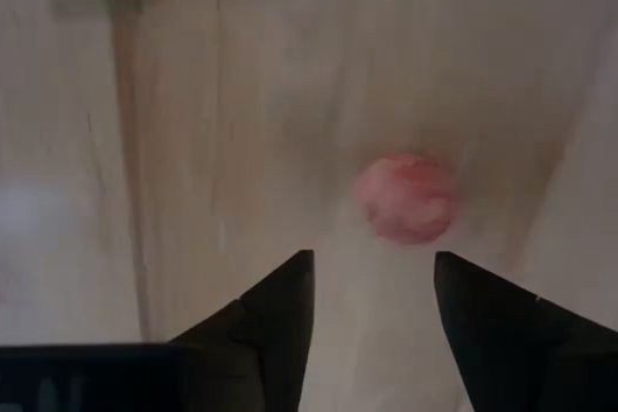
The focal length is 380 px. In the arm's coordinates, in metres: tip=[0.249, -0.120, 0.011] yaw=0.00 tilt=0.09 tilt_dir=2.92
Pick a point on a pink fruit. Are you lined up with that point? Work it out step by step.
Pink fruit: pixel (406, 196)
Going straight down, the gripper lands at: (376, 235)
Offset right in the image: about 0.009 m
Offset up in the image: about 0.020 m
Image right, in the arm's axes = (cos(yaw), sin(yaw)) = (cos(0.00), sin(0.00)) = (1.000, 0.000)
Image up, in the arm's axes = (-sin(yaw), cos(yaw)) = (0.000, 1.000)
Move = offset right * image right + offset up * image up = 0.009 * (1.000, 0.000) + 0.020 * (0.000, 1.000) = (0.009, 0.020) m
Goal = tip + move = (0.249, -0.120) + (0.009, 0.020) = (0.258, -0.100) m
Distance to move = sqrt(0.009^2 + 0.020^2) = 0.022 m
Lined up (within 0.02 m)? 0.022 >= 0.02, so no
